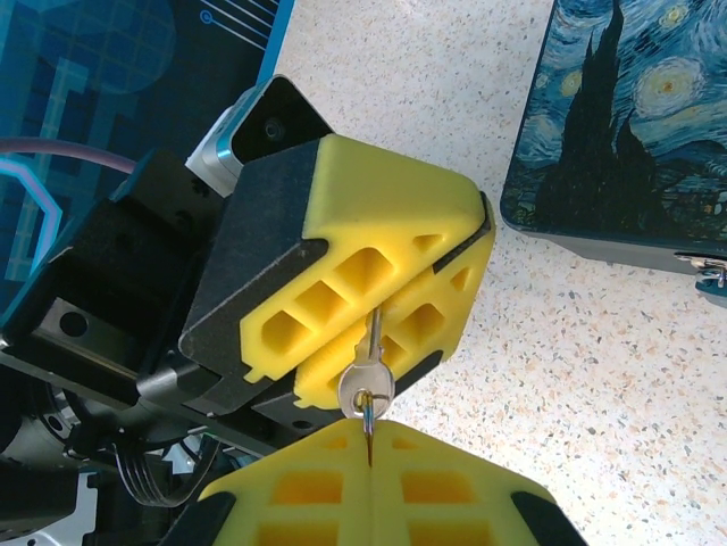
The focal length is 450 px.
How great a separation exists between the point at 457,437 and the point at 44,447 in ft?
0.746

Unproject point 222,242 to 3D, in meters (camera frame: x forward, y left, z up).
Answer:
(0.105, 0.034, 0.008)

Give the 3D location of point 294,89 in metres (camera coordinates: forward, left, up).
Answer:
(0.173, 0.027, 0.073)

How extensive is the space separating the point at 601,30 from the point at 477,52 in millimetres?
170

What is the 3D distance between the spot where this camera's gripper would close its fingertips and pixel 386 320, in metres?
0.027

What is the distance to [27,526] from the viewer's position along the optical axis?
0.180 m

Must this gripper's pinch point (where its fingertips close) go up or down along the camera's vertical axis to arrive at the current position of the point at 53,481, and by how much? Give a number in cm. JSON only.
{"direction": "down", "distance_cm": 5.2}

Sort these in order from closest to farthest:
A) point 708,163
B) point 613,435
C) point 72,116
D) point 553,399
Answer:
point 708,163 → point 613,435 → point 553,399 → point 72,116

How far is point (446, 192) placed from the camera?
9.6cm

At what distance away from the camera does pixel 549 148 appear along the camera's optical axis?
20.1cm

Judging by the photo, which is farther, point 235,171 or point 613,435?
point 613,435

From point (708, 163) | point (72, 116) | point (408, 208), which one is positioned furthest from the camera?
point (72, 116)

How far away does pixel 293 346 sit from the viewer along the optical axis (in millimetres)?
101

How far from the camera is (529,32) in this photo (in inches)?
12.29

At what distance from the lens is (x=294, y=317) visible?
0.103 m

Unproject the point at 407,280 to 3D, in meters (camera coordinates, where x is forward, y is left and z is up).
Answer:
(0.097, -0.009, -0.001)

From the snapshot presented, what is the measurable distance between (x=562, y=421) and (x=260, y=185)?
0.216 m

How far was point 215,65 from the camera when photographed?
0.670 metres

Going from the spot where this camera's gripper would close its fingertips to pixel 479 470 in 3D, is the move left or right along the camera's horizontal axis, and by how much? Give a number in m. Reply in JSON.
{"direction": "right", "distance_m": 0.016}

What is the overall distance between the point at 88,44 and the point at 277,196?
0.648 metres

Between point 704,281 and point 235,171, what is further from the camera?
point 704,281

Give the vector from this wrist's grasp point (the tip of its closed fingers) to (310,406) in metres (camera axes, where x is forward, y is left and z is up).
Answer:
(0.020, 0.015, 0.002)

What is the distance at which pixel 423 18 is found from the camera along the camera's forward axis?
1.331 ft

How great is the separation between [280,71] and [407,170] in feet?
1.990

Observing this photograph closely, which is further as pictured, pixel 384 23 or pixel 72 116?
pixel 72 116

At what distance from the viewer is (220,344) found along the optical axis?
9.5 centimetres

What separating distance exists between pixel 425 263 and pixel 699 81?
0.142 m
